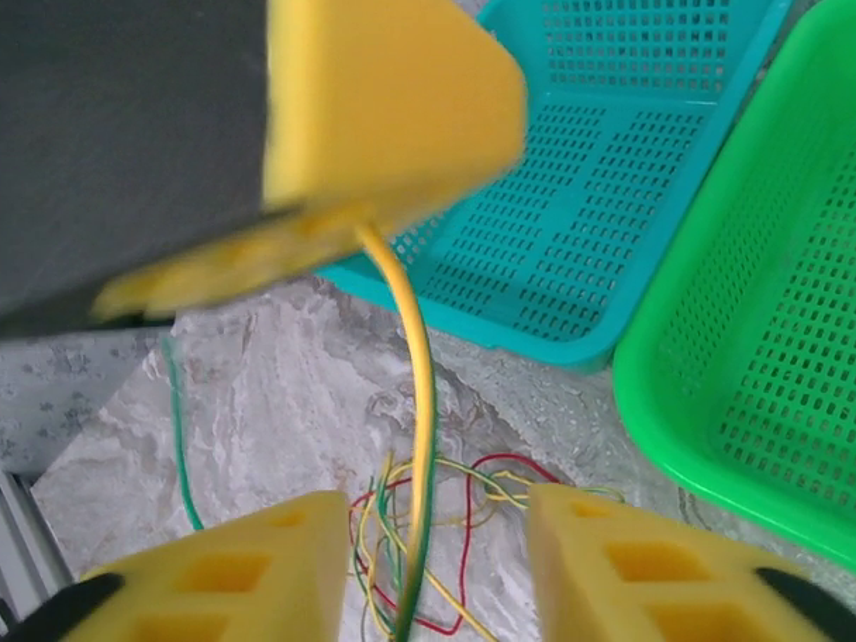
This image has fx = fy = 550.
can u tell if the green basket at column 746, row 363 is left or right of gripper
right
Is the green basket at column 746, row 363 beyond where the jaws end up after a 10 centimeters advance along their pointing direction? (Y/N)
Y.
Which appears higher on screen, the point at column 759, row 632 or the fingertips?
The fingertips.
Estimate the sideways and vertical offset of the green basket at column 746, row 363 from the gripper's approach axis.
Right: 20.2 centimeters; down: 11.1 centimeters.
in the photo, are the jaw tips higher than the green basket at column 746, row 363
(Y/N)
N.
